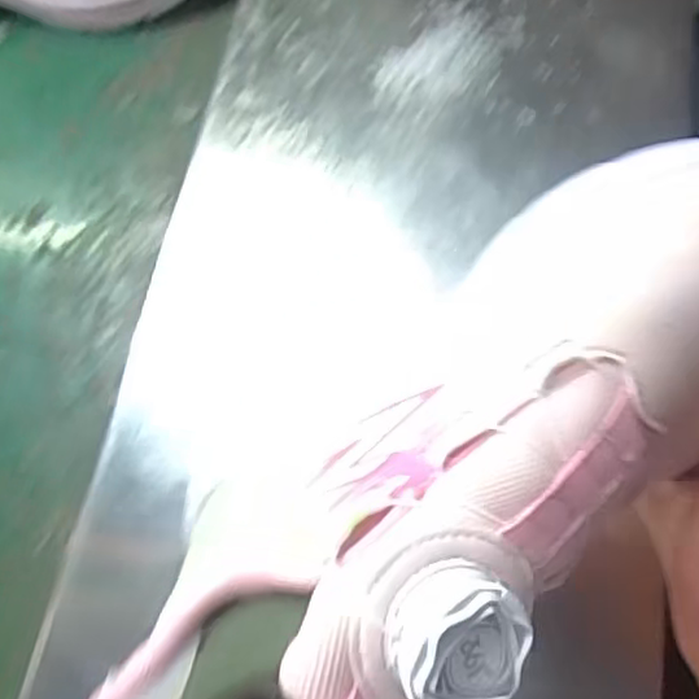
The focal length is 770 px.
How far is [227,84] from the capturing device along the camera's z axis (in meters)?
0.399

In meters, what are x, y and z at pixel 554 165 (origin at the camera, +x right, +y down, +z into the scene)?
(0.098, -0.087, 0.346)

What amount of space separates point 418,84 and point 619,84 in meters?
0.100

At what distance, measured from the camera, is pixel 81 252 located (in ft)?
1.373

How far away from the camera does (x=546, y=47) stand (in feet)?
1.210

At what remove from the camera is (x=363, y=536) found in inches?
7.06

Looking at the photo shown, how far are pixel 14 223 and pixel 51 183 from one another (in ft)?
0.089

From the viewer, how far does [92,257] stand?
41.7cm

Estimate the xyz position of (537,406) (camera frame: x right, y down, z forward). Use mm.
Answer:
(45, 13, 177)

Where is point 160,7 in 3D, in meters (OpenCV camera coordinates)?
(-0.099, -0.191, 0.447)

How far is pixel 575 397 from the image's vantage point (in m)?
0.177

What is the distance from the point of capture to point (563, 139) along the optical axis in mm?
352

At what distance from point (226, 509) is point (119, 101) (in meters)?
0.276

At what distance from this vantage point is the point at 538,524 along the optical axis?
17.5 cm

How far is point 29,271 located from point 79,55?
0.129 m

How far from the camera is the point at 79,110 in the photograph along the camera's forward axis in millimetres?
441
